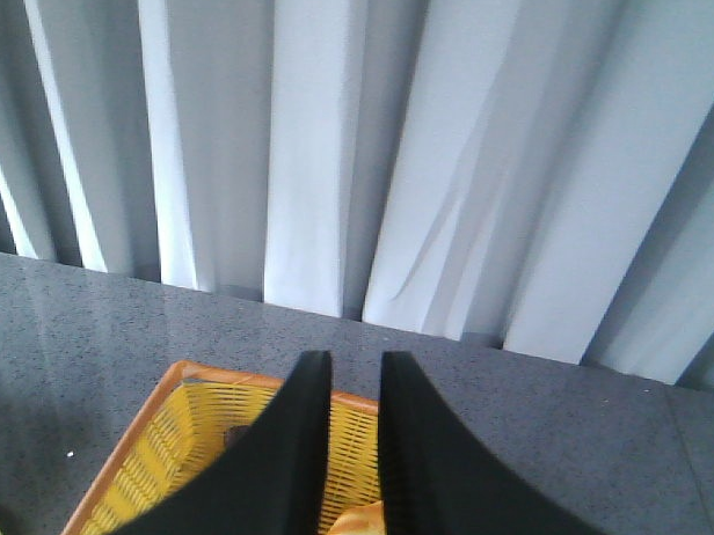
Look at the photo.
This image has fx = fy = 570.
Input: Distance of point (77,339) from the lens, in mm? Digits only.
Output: 659
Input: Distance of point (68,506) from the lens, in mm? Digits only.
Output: 519
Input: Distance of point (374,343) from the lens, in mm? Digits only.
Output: 712
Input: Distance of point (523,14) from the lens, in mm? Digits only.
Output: 469
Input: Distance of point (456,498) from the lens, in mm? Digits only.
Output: 65
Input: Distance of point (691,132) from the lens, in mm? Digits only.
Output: 501
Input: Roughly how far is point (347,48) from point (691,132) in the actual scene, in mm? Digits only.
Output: 310
